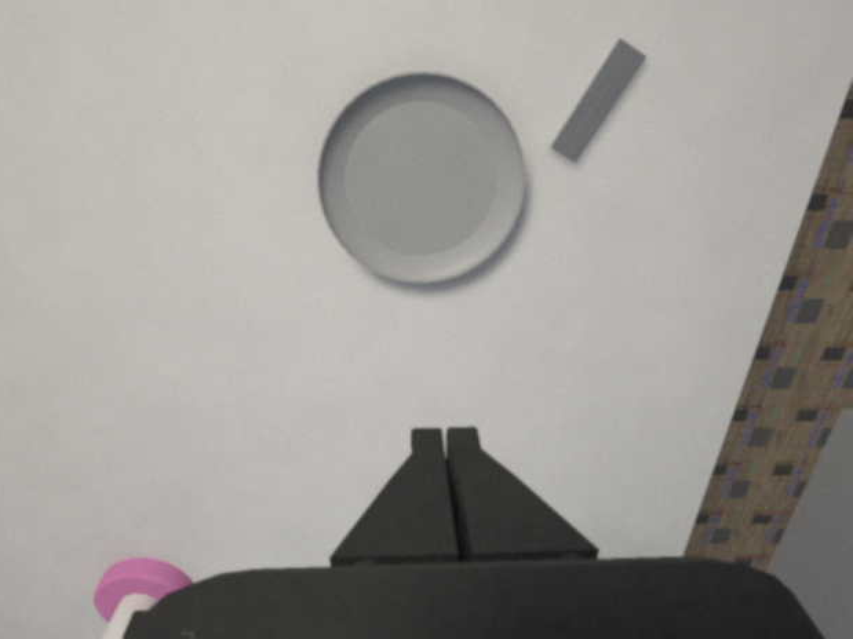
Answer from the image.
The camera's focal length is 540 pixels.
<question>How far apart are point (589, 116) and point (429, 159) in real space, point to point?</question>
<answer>4 inches</answer>
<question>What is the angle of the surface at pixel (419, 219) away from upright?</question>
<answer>90 degrees</answer>
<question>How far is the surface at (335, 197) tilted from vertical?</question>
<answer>67 degrees</answer>
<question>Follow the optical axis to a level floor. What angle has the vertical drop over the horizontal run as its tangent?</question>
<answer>64 degrees</answer>
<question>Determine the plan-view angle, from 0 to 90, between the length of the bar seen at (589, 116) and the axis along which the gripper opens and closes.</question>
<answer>60 degrees</answer>
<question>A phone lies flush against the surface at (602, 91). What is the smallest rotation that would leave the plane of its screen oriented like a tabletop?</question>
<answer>0 degrees</answer>
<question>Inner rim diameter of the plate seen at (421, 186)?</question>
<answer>5 inches</answer>
